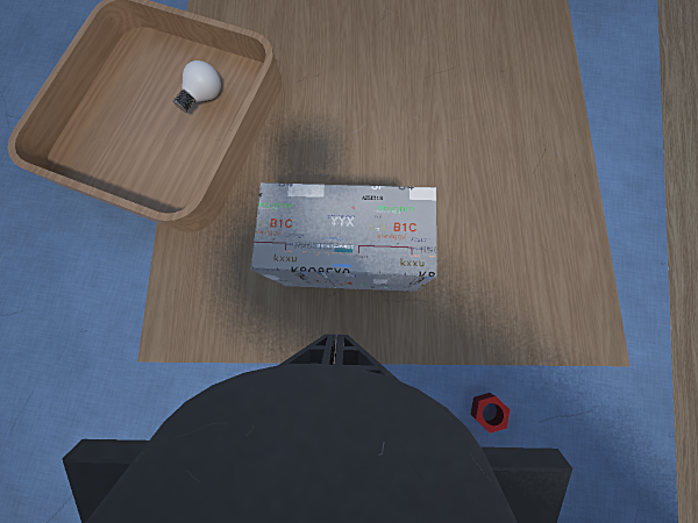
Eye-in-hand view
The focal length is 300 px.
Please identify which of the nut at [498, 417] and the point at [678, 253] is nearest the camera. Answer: nut at [498, 417]
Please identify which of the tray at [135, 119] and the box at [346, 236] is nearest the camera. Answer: box
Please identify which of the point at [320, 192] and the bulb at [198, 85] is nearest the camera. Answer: point at [320, 192]
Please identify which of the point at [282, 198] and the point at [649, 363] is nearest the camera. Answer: point at [282, 198]
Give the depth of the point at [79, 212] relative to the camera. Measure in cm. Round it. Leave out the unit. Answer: 24
